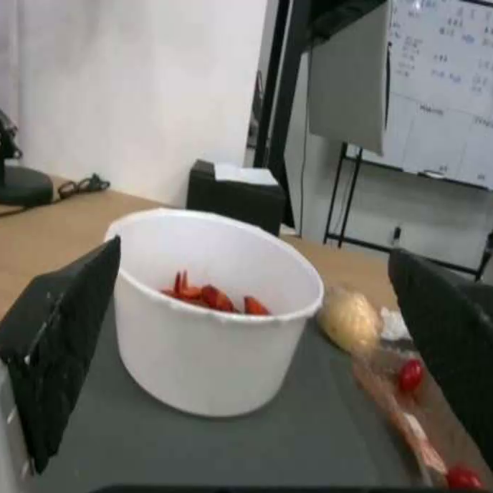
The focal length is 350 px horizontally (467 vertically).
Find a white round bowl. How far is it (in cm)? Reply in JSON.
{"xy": [211, 362], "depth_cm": 30.0}
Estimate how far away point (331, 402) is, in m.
0.381
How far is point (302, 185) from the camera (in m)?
2.980
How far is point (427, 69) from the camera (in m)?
2.639
